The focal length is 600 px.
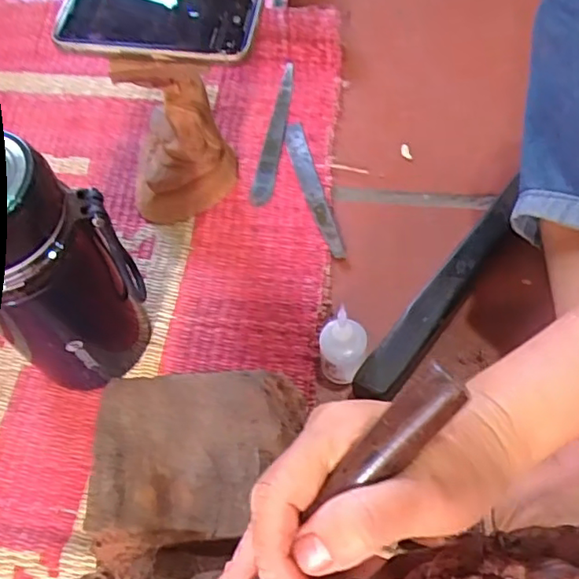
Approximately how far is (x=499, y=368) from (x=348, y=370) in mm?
192

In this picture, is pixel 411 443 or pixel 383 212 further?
pixel 383 212

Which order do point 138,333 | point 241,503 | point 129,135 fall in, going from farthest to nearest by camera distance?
1. point 129,135
2. point 138,333
3. point 241,503

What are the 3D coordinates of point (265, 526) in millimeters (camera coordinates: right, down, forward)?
(-9, 84, 213)

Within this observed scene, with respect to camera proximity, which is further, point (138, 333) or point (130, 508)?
point (138, 333)

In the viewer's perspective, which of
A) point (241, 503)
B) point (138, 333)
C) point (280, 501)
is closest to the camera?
point (280, 501)

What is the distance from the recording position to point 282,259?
0.544m

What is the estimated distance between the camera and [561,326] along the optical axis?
0.905 feet

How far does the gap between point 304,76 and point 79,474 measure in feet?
1.490

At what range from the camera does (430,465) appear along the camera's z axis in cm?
22.0

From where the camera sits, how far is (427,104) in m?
0.640

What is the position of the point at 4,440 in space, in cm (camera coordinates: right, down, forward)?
(-22.6, 11.9, 47.4)

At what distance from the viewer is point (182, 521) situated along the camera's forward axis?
35.1 centimetres

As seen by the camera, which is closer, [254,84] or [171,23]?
[171,23]

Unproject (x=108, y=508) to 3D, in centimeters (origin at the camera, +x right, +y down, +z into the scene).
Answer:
(-10.7, 13.0, 35.4)

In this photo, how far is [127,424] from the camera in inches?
14.86

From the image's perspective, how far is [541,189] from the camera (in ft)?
1.271

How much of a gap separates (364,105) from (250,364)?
12.10 inches

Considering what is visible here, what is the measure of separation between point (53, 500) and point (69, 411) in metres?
0.069

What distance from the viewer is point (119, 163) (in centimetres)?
61.1

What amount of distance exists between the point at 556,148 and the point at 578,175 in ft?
0.089

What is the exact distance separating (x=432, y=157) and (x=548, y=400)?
1.308ft

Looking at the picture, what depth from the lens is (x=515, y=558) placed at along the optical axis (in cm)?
25.3
